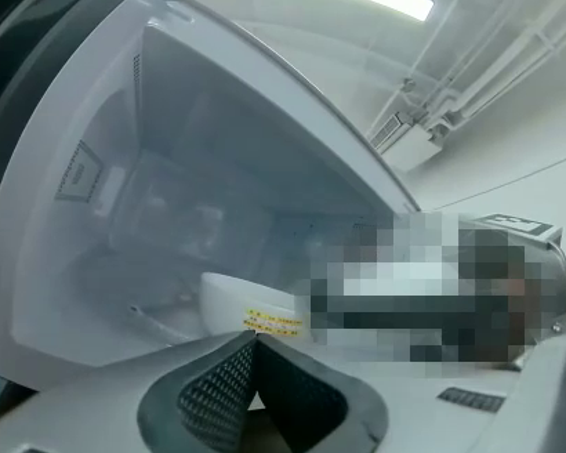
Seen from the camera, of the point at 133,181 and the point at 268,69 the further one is the point at 133,181.
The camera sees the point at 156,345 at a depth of 0.115 metres.
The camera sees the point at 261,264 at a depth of 0.398 metres.
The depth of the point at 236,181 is 0.337 metres.
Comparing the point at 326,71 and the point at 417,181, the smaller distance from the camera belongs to the point at 326,71.
